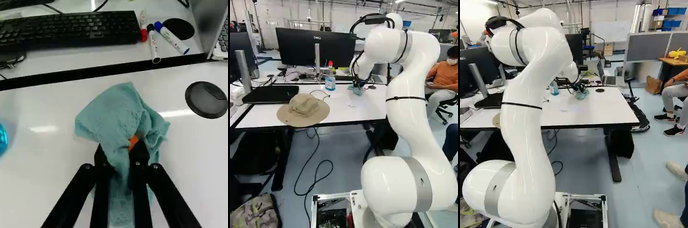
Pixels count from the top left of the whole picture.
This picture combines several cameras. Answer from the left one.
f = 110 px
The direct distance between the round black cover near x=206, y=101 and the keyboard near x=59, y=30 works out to 37.3 centimetres.
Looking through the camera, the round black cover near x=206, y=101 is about 22.9 centimetres away.
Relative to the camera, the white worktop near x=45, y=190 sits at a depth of 18.7 centimetres.
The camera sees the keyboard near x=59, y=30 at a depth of 28.4 centimetres.
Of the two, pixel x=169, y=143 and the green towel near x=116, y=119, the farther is pixel x=169, y=143.
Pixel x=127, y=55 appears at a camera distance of 28.4 centimetres.
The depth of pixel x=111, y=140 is 11.6 centimetres.
